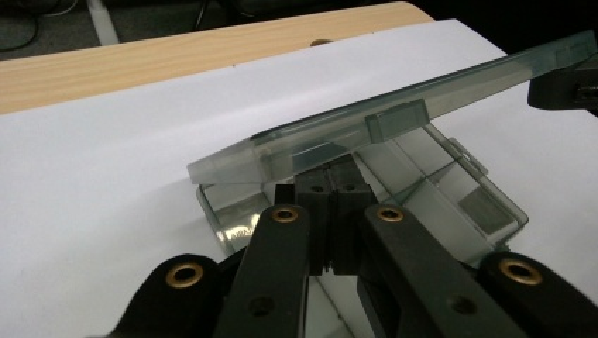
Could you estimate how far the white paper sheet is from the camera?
0.214 m

